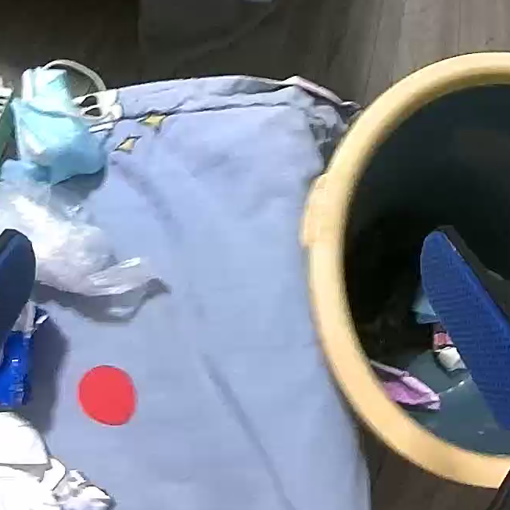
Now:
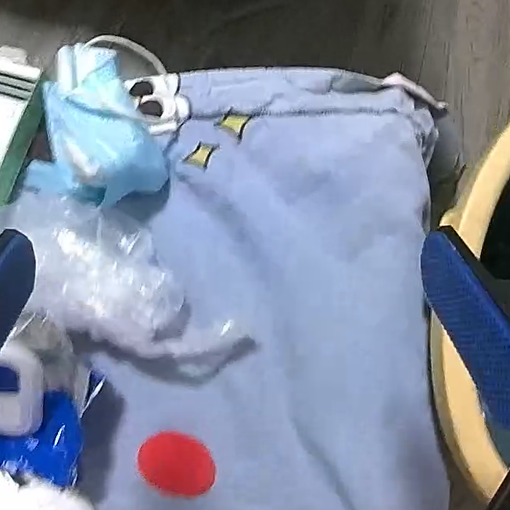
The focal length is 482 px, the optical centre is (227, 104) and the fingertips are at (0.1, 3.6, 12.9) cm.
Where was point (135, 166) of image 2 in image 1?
[76, 151]
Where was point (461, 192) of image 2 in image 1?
[332, 158]
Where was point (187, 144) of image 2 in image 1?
[118, 137]
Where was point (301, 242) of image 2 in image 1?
[205, 206]
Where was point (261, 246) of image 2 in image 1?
[173, 210]
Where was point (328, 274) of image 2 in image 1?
[227, 230]
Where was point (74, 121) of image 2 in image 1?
[32, 121]
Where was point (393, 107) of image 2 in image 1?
[285, 101]
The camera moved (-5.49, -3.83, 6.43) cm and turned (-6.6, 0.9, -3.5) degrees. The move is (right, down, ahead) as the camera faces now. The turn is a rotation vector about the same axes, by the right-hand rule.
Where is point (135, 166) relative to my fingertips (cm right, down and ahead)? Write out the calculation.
In image 1: (76, 151)
Lens distortion: small
Corrected for the turn = (76, 151) rotated by (6.6, -0.9, 3.5) degrees = (67, 86)
Shift in y = 86 − 166 = -80 px
Pixels from centre = 86 − 104 = -18 px
Depth = (focal length × move down − pixels from centre × move ahead) / shift = (482 × (-3.83) − (-18) × 6.43) / (-80) = (-1846.06 − (-115.74)) / (-80) = -1730.32 / (-80) = 21.6 cm
Right of the camera = (x − centre x) × depth / focal length = (135 − 227) × 21.6 / 482 = -4.1 cm
Down from the camera = (y − centre y) × depth / focal length = (166 − 104) × 21.6 / 482 = 2.8 cm
From the fingertips = (right, down, depth) − fingertips = (-4.1, 2.8, 21.6) − (0.1, 3.6, 12.9) = (-4.2, -0.8, 8.7) cm
Between the fingers? no
